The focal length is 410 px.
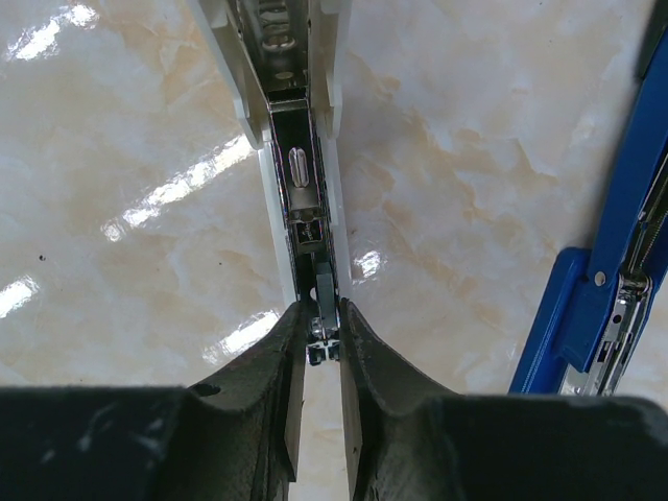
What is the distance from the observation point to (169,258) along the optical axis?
172mm

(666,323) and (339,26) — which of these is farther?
(666,323)

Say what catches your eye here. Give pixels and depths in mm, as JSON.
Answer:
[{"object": "blue stapler", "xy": [579, 318], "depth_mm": 177}, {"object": "white stapler", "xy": [295, 172], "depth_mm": 131}]

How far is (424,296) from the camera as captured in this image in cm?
18.7

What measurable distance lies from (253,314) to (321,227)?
0.064 m

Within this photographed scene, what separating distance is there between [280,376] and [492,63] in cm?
14.4

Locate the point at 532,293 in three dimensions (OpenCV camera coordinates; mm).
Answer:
(94, 19, 191)

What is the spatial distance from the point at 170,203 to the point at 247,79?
79mm

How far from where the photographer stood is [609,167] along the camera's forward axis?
0.575 ft

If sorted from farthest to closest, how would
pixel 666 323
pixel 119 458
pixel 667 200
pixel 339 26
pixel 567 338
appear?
pixel 666 323 → pixel 567 338 → pixel 667 200 → pixel 339 26 → pixel 119 458

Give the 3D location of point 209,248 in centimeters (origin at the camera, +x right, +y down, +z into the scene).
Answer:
(-5.2, -0.2, 17.2)

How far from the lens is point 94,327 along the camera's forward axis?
17.9 centimetres

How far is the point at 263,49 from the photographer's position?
103 mm

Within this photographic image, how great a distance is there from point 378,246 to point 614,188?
98 millimetres

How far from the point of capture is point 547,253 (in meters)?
0.185

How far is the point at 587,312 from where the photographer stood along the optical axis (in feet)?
0.569

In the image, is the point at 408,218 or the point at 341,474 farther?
the point at 341,474

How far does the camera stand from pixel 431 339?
0.195m
